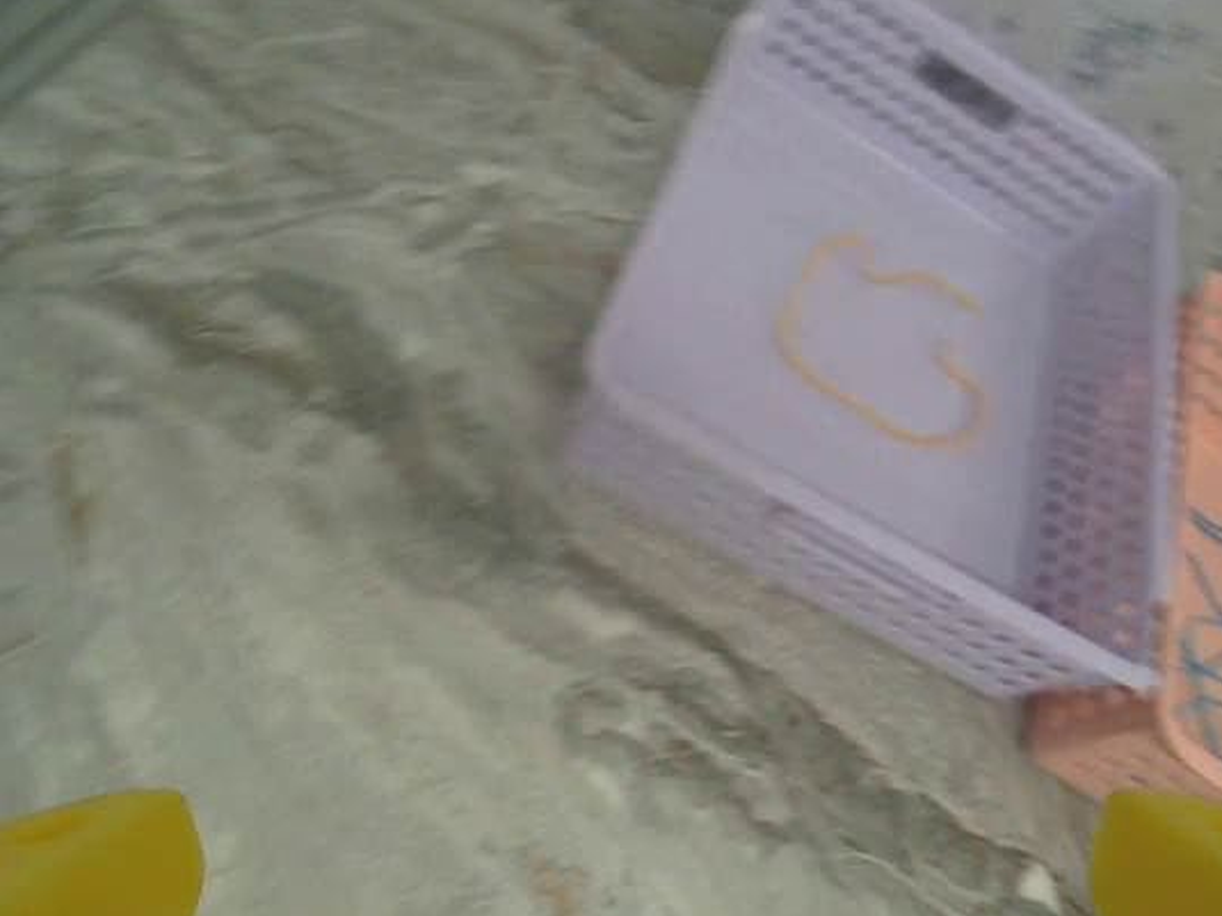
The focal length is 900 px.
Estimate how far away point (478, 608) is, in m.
0.340
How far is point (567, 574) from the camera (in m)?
0.359
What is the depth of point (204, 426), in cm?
33.0
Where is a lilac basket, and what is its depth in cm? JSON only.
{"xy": [997, 229], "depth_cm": 55.4}
